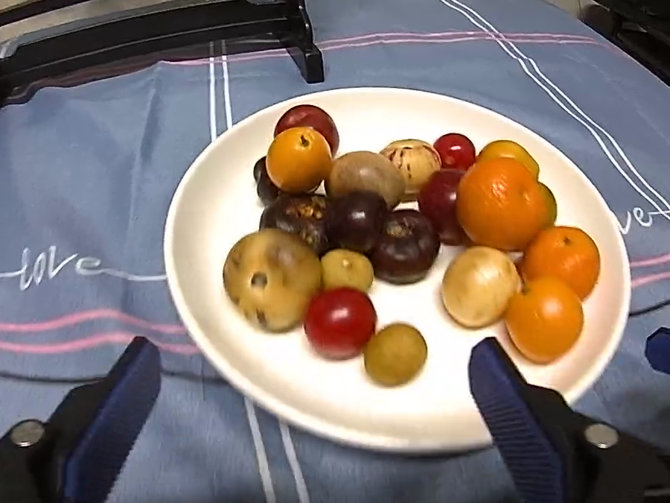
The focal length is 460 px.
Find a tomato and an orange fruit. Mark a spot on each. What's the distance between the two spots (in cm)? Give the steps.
Tomato: at (339, 318), depth ≈ 19.2 cm
Orange fruit: at (542, 318), depth ≈ 18.1 cm
Offset in the image plane ≈ 9.0 cm
Depth offset = 19.2 - 18.1 = 1.1 cm
Distance = √(offset in the image plane² + depth offset²) = √(9.0² + 1.1²) = 9.1 cm
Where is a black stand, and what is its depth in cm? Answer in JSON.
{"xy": [128, 42], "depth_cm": 40.3}
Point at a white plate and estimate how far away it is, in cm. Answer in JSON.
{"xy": [331, 399], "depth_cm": 18.6}
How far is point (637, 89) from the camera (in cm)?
39.9
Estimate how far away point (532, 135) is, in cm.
28.8
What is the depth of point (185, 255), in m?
0.22
